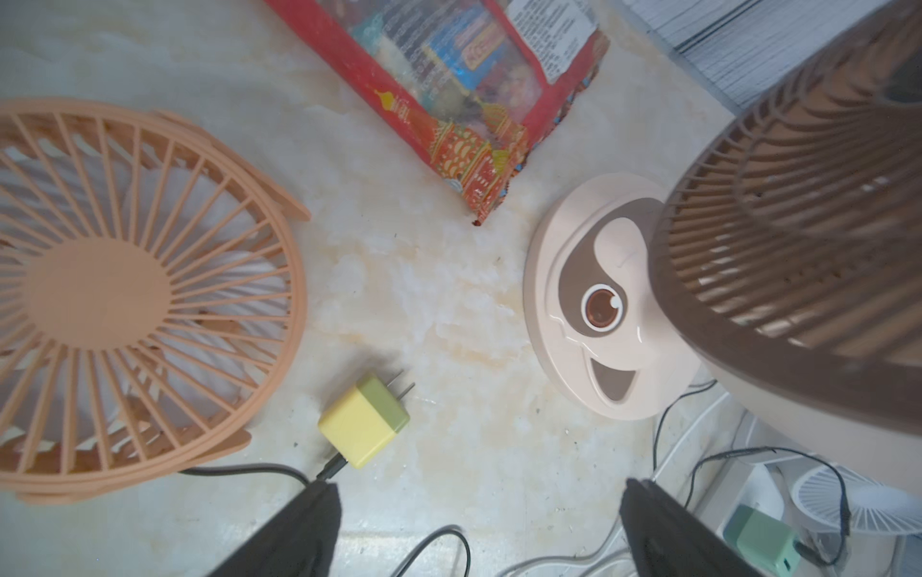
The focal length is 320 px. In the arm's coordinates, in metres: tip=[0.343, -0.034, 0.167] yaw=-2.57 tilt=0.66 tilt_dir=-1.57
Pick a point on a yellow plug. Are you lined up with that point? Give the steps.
Yellow plug: at (364, 424)
Spot straight below the gripper: (390, 387)
Offset right in the picture ≈ -0.017 m
Offset up in the picture ≈ -0.017 m
Picture right, in the arm's axes = (cos(yaw), sin(yaw)) = (cos(-2.57), sin(-2.57)) = (-0.841, -0.541)
Picture up, in the arm's axes = (-sin(yaw), cos(yaw)) = (0.541, -0.841)
Move = offset right · picture right + offset up · picture up = -0.017 · (-0.841, -0.541) + (-0.017) · (0.541, -0.841) = (0.005, 0.023) m
Goal = tip + move = (0.343, -0.034) + (0.005, 0.023) = (0.348, -0.011) m
Length of the move = √(0.005² + 0.023²) = 0.024 m
Lined up (within 0.02 m)? 0.024 ≥ 0.02, so no
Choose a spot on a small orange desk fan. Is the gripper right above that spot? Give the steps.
Small orange desk fan: at (100, 299)
Spot straight below the gripper: (390, 387)
Offset right in the picture ≈ -0.132 m
Offset up in the picture ≈ 0.052 m
Picture right, in the arm's axes = (cos(yaw), sin(yaw)) = (cos(-2.57), sin(-2.57)) = (-0.841, -0.541)
Picture up, in the arm's axes = (-sin(yaw), cos(yaw)) = (0.541, -0.841)
Move = offset right · picture right + offset up · picture up = -0.132 · (-0.841, -0.541) + 0.052 · (0.541, -0.841) = (0.139, 0.028) m
Goal = tip + move = (0.343, -0.034) + (0.139, 0.028) = (0.482, -0.006) m
Length of the move = √(0.139² + 0.028²) = 0.142 m
Lined up (within 0.02 m)? 0.142 ≥ 0.02, so no
